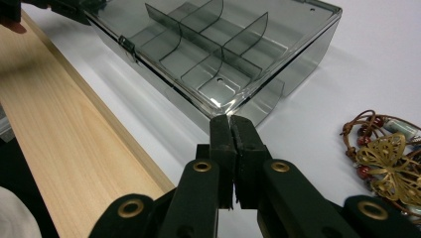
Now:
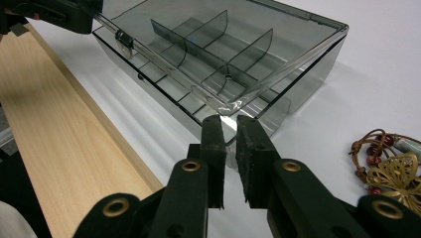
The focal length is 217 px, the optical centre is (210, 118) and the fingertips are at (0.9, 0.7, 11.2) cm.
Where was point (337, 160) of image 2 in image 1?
[328, 140]
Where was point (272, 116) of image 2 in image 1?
[265, 98]
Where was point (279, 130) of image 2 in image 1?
[273, 112]
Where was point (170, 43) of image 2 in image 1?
[164, 27]
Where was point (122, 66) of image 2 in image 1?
[116, 50]
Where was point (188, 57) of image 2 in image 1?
[183, 41]
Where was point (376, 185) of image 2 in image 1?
[365, 164]
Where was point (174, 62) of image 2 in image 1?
[169, 47]
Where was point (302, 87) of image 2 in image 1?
[295, 70]
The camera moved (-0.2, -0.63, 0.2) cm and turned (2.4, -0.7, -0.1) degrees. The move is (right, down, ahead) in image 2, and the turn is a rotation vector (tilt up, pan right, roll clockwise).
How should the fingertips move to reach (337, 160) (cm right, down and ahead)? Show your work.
Match in image 1: (328, 140)
Lens distortion: small
With the camera's turn undone = (328, 140) rotated by (-2.4, 0.7, 0.1) degrees = (332, 150)
Shift in y = 150 - 160 = -10 px
Pixels from centre = 150 - 118 = 32 px
Depth = (focal length · move down - pixels from centre · move ahead) / shift = (217 · (-0.63) - 32 · 0.2) / (-10) = (-136.71 - 6.4) / (-10) = -143.11 / (-10) = 14.3 cm
Right of the camera = (x - centre x) · depth / focal length = (337 - 210) · 14.3 / 217 = 8.4 cm
Down from the camera = (y - centre y) · depth / focal length = (160 - 118) · 14.3 / 217 = 2.8 cm
From the fingertips = (right, down, depth) - fingertips = (8.4, 2.8, 14.3) - (0.9, 0.7, 11.2) = (7.5, 2.1, 3.1) cm
Is that point where the fingertips would close? no
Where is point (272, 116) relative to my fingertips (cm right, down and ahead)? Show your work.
Match in image 1: (265, 98)
Lens distortion: small
With the camera's turn undone = (265, 98) rotated by (-2.4, 0.7, 0.1) degrees = (268, 107)
Shift in y = 107 - 116 = -9 px, too small to triangulate
Depth ≈ 13.8 cm
Right of the camera = (x - centre x) · depth / focal length = (272 - 210) · 13.8 / 217 = 3.9 cm
Down from the camera = (y - centre y) · depth / focal length = (116 - 118) · 13.8 / 217 = -0.1 cm
From the fingertips = (right, down, depth) - fingertips = (3.9, -0.1, 13.8) - (0.9, 0.7, 11.2) = (3.0, -0.8, 2.6) cm
Is that point where the fingertips would close? no
